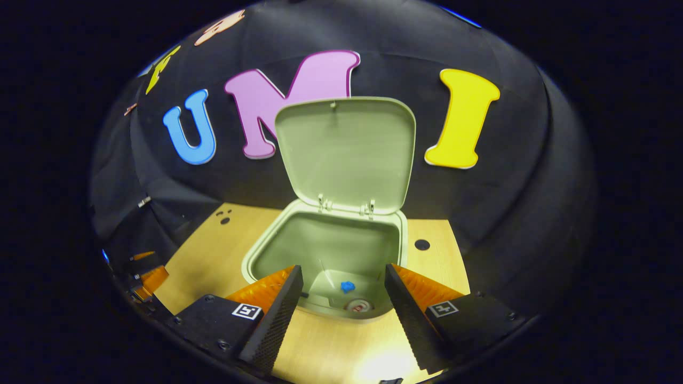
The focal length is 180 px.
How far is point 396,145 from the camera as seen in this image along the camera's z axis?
0.20 m

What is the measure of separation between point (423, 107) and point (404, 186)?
22.1 centimetres

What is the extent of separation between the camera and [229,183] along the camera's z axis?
580 millimetres

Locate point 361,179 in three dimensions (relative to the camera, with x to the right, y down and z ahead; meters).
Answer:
(0.028, -0.030, 0.245)

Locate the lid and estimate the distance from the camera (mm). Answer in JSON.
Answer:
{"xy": [346, 152], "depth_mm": 223}

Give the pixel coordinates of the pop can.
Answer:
(358, 306)

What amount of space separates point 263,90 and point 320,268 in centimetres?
54.3

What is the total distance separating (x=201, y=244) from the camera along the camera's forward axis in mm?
528

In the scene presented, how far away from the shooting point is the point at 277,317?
0.224ft

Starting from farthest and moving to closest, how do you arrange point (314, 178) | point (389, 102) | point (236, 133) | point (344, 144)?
point (236, 133) → point (314, 178) → point (344, 144) → point (389, 102)

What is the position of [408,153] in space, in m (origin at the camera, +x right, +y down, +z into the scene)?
(0.083, -0.063, 0.197)

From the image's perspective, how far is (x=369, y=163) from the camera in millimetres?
224

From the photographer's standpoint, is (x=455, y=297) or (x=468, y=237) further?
(x=468, y=237)

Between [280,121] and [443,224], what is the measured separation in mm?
643

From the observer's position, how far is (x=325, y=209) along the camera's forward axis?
296mm

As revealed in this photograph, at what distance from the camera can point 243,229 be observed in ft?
2.04

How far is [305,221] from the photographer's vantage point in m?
0.33

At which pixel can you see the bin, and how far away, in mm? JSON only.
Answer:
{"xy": [267, 240], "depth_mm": 229}

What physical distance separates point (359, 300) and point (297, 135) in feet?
1.42

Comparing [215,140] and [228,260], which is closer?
[215,140]
